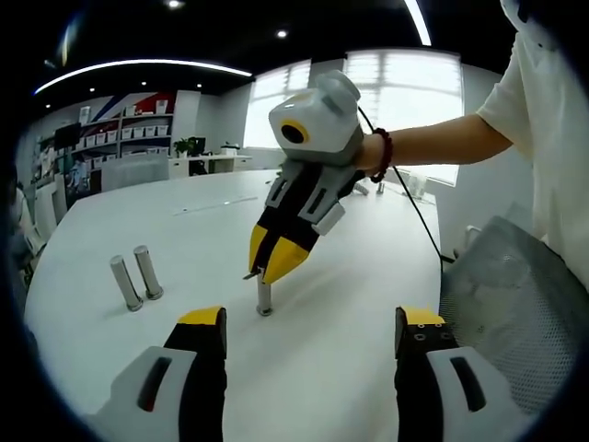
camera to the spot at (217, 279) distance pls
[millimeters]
236 millimeters.
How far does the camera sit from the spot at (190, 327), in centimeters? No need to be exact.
7 centimeters.
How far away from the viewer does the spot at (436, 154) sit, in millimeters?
192 millimeters.
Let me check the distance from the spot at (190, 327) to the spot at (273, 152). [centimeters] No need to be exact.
363 centimeters.
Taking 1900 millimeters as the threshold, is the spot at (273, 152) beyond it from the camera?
Yes.
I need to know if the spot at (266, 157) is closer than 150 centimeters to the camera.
No.
